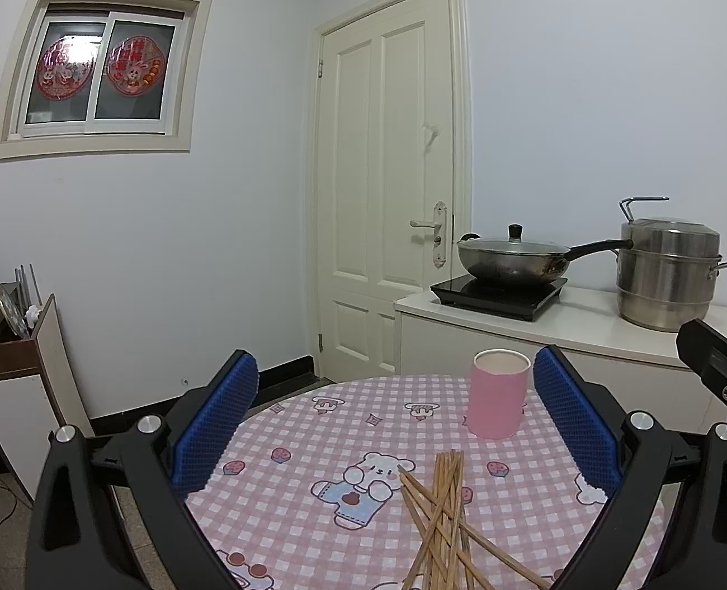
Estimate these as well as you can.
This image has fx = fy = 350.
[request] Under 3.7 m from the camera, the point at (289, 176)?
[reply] Yes.
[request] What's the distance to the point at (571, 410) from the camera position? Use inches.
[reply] Looks like 3.2 in.
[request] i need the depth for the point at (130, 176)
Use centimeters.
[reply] That's 119.3 cm.
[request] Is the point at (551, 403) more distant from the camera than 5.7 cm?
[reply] Yes.
